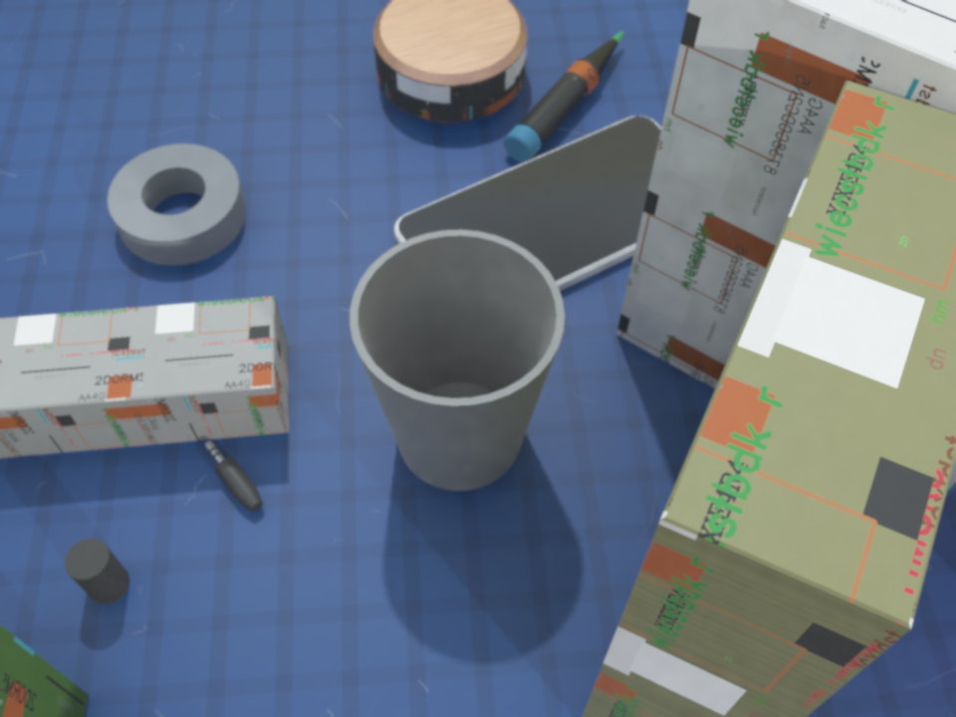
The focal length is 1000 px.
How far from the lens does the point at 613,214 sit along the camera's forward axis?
51.2 centimetres

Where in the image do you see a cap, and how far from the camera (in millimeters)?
(97,571), 386 millimeters

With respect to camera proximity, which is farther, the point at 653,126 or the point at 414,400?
the point at 653,126

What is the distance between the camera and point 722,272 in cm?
40.4

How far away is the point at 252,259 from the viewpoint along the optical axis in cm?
50.5

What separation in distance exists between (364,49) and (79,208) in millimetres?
188

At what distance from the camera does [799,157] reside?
0.339 meters

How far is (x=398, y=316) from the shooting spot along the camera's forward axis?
41.1 centimetres

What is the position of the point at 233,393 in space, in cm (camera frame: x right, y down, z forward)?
(-10.2, 1.5, 41.8)

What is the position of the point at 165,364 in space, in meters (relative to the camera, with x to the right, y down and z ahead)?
(-0.132, 0.003, 0.423)

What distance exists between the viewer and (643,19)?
0.606m

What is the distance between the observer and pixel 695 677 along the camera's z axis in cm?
28.7

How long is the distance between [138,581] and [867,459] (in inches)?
11.95

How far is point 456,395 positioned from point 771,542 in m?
0.254

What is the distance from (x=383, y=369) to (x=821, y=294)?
204 mm

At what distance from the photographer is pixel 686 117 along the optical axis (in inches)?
14.00

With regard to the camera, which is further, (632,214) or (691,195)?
(632,214)

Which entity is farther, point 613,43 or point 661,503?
point 613,43
